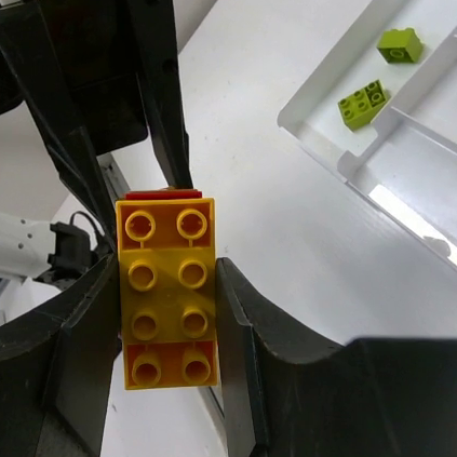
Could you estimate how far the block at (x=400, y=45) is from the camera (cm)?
It's roughly 42.1 centimetres from the lens.
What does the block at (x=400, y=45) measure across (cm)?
4.4 centimetres or so.
